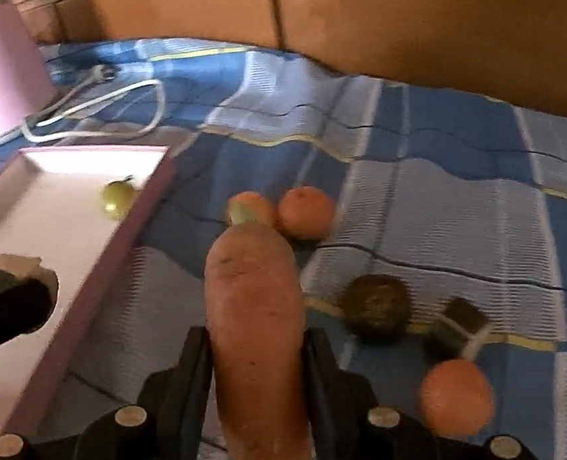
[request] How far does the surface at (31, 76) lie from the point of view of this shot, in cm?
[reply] 45.6 cm
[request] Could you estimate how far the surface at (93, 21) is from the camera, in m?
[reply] 0.532 m
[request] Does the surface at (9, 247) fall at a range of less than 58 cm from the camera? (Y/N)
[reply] Y
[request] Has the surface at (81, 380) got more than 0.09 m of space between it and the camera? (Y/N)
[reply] Y
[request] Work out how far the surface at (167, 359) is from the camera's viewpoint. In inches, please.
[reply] 8.6 in
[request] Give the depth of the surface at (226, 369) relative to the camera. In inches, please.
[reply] 4.1 in
